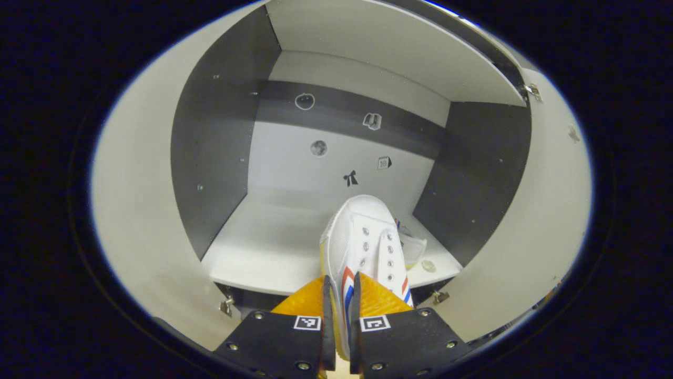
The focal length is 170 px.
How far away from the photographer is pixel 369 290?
0.081m

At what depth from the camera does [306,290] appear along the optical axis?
8.4 centimetres

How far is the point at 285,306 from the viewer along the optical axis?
0.207ft

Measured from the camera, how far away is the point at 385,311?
0.057 metres
